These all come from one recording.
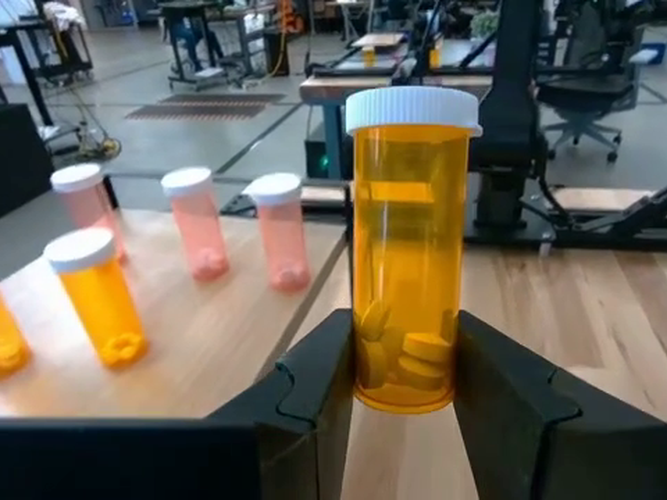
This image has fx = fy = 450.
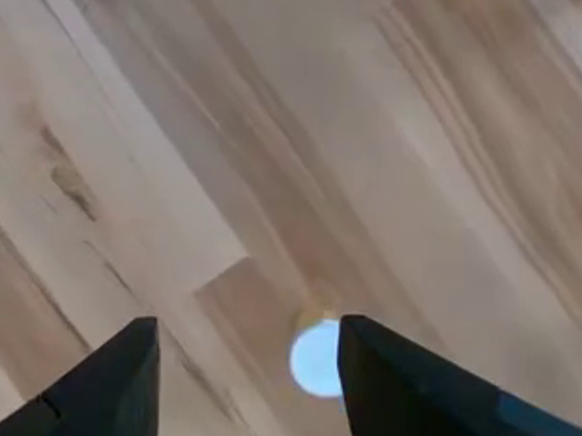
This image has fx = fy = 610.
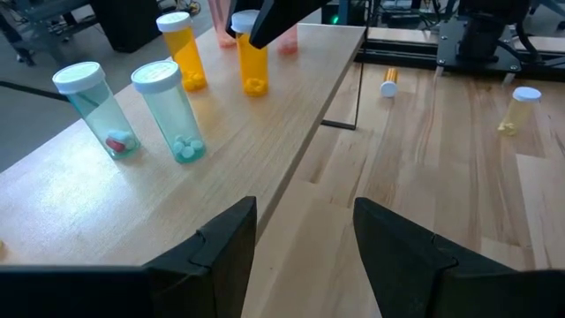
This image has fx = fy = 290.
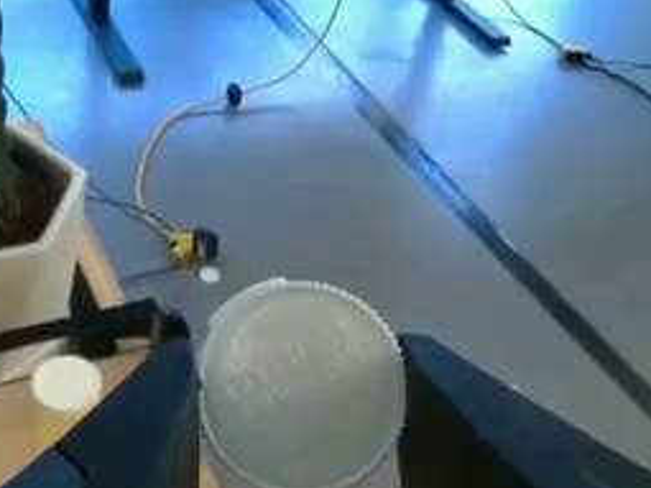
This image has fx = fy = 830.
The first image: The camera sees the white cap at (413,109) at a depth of 85 millimeters.
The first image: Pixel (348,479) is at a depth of 310 millimeters.
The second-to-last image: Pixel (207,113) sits 232 millimeters from the camera.
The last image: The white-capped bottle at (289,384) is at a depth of 101 millimeters.
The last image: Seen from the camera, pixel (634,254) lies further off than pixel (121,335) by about 1888 millimeters.
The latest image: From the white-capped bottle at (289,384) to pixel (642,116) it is 2984 millimeters.
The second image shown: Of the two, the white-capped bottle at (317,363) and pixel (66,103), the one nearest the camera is the white-capped bottle at (317,363).
